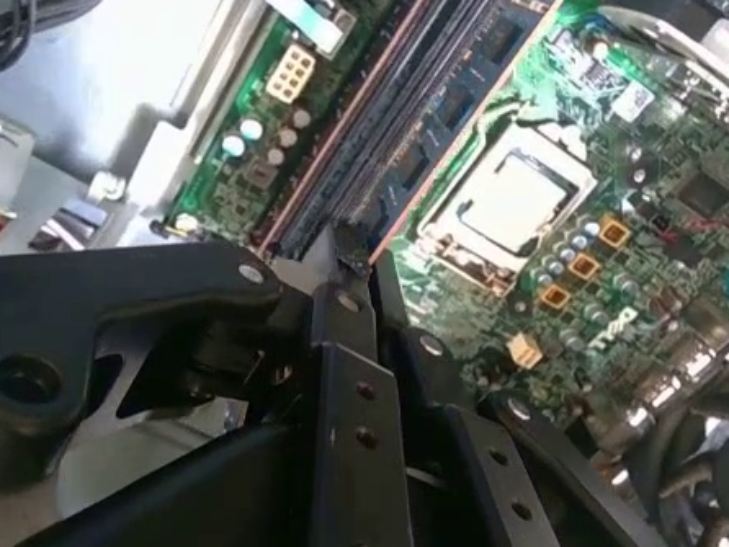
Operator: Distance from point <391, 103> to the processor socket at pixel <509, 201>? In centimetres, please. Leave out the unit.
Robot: 6.5
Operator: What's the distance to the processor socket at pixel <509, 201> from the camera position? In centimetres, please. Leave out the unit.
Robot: 27.1
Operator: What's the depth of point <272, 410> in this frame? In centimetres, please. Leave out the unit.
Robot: 10.4
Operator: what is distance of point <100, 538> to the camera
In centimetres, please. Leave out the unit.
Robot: 5.9
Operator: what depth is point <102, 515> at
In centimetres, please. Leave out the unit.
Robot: 6.2
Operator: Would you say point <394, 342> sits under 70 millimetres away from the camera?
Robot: no
